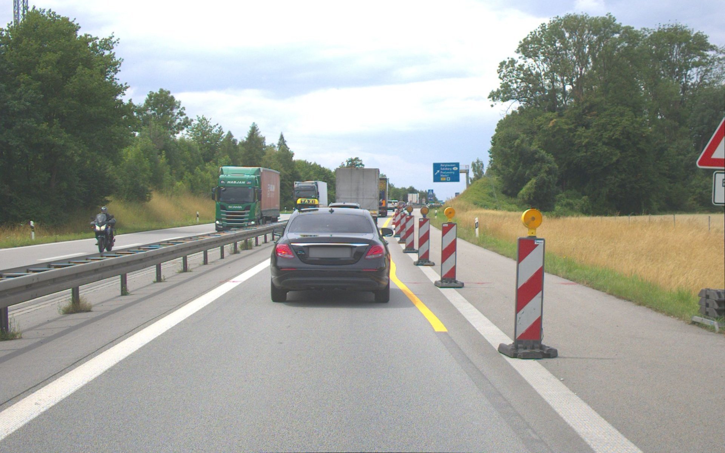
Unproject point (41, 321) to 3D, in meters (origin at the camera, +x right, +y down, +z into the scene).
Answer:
(-4.58, 1.42, 18.64)

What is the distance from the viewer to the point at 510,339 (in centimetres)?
1486

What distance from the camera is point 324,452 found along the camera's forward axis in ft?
26.5

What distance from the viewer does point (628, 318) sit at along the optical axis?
1768 centimetres

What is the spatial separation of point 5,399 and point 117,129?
7094 centimetres

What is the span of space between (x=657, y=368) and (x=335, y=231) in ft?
23.0

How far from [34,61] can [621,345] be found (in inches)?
2728

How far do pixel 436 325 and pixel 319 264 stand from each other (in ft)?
8.45

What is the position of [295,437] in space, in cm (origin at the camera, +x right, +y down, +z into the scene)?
(-43, 140, 847)

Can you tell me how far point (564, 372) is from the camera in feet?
39.5

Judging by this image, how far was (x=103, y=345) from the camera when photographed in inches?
551

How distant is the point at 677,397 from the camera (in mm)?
10412

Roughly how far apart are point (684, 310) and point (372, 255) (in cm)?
438

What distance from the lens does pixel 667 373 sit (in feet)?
39.3

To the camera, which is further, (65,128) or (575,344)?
(65,128)

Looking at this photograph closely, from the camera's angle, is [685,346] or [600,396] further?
[685,346]

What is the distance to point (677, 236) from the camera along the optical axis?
51.8 metres

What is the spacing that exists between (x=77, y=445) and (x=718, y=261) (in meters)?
35.0

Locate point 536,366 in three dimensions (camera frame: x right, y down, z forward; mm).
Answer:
(1684, 1377, 12365)

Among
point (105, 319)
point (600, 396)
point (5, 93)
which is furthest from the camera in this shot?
point (5, 93)

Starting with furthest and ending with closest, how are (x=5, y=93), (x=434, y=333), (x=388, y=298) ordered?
(x=5, y=93) → (x=388, y=298) → (x=434, y=333)

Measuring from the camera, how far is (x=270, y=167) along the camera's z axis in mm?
79791

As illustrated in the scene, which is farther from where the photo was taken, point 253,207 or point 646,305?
point 253,207
